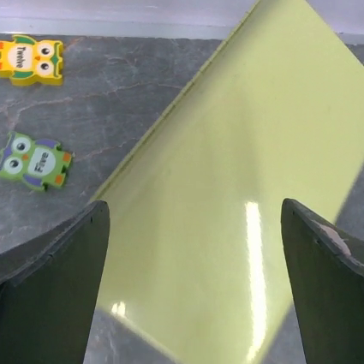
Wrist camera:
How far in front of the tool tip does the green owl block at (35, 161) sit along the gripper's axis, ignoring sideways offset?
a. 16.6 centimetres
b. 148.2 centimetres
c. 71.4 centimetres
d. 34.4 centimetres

a.

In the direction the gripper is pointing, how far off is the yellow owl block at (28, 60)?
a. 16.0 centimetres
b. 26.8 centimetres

b.

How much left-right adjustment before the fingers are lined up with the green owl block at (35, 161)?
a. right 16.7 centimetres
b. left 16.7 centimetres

b.

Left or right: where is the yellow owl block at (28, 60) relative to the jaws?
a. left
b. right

a.

